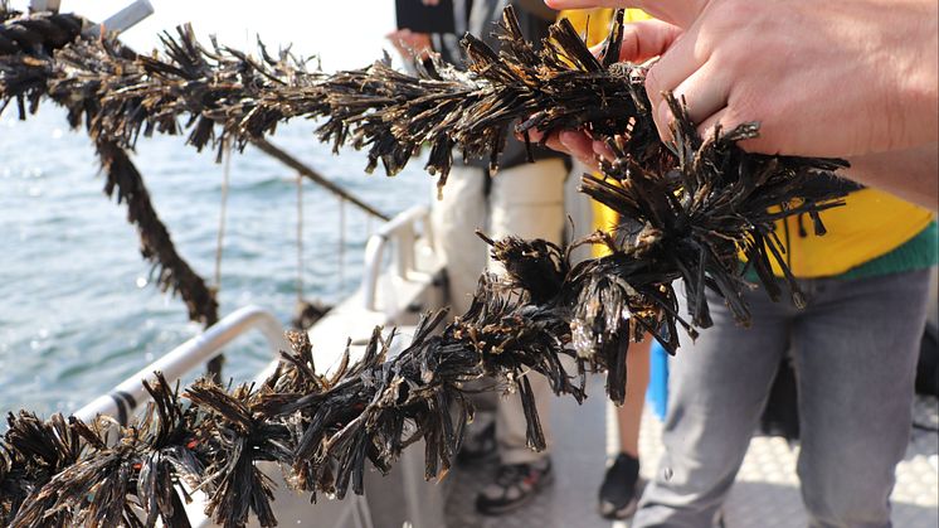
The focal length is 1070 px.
The distance between the lens and the person in yellow shirt at 640,353 is 2.81 meters.
In this image, the depth of the blue object on deck is roughly 3.07 meters.
The depth at the black sneaker at 514,487 is 2.97 meters.
Depth comparison of the surface at 550,83 and the surface at 455,5: the farther is the surface at 455,5.
